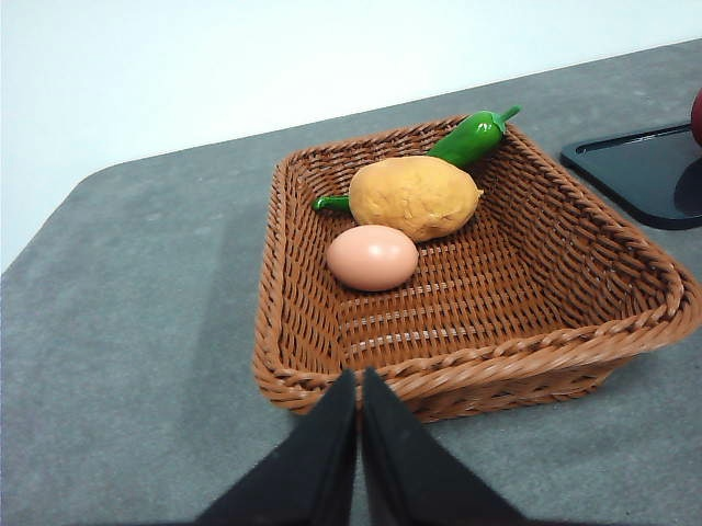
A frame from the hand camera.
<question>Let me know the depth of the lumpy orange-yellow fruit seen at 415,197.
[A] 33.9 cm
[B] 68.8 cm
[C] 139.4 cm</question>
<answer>A</answer>
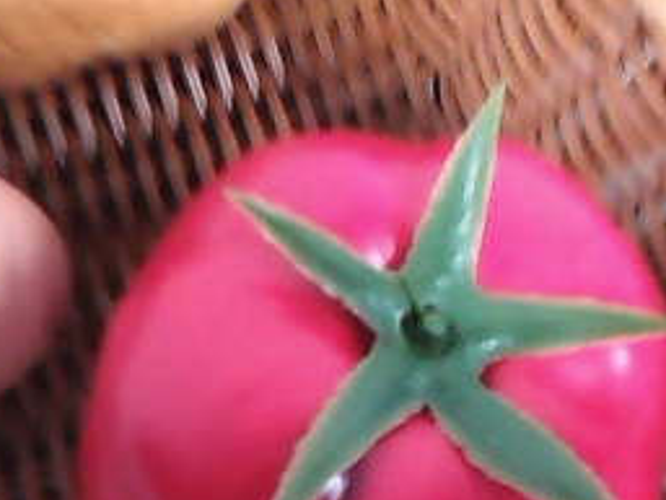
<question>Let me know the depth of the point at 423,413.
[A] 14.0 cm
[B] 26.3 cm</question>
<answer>A</answer>
